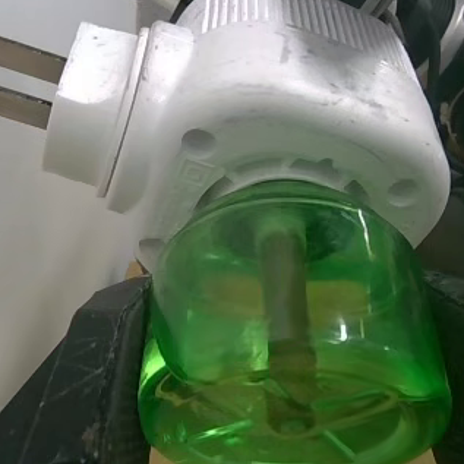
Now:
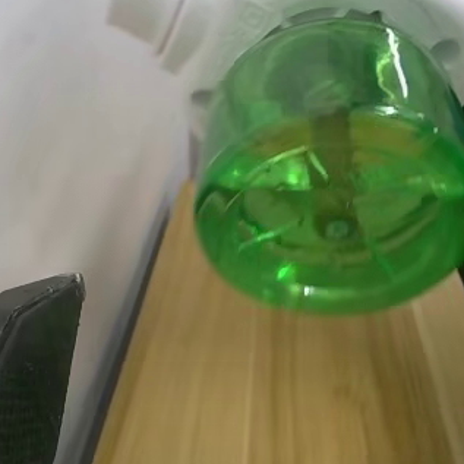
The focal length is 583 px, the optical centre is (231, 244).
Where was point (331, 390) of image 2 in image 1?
out of view
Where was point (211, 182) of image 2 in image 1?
moved
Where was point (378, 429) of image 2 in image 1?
out of view
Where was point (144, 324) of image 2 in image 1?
hidden
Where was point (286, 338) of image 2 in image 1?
hidden
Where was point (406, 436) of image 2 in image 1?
out of view
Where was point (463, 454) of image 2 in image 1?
out of view
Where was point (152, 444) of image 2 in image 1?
out of view
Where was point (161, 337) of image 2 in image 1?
hidden
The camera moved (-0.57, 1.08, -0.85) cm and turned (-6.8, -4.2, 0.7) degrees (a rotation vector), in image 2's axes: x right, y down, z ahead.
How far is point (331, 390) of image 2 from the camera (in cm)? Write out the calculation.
Same point in image 1: out of view, so can't triangulate
Depth ≈ 35.7 cm
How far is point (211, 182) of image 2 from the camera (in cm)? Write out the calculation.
Same point in image 1: it moved, so can't triangulate
Depth ≈ 11.0 cm
